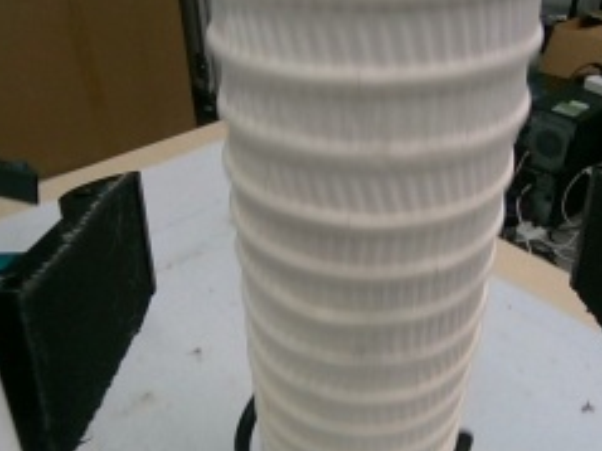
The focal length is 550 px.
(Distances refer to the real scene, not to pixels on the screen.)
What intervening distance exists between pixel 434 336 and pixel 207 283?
36.6cm

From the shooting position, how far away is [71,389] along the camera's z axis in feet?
0.26

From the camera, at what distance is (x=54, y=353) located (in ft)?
0.24

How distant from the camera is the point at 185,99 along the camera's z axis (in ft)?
6.96

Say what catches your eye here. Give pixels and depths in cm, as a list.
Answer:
- cups (371, 220): 12.1 cm

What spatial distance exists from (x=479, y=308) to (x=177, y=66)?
204.2cm

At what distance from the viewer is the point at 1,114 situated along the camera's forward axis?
1819mm

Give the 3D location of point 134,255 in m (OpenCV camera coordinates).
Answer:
(-0.029, 0.005, 0.098)

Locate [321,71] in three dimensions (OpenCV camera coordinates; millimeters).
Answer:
(4, -29, 105)

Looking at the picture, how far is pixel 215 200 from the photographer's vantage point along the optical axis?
60.6 centimetres

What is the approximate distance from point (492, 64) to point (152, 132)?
2.10 meters

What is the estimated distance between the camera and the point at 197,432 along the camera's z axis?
36.4 cm

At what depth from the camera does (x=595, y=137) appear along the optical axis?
5.069 feet

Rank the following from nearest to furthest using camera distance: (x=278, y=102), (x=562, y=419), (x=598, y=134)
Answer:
(x=278, y=102), (x=562, y=419), (x=598, y=134)

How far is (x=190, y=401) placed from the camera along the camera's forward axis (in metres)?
0.39

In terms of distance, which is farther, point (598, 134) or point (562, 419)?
point (598, 134)

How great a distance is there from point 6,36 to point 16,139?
1.127 ft

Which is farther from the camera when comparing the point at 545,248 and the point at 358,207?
the point at 545,248
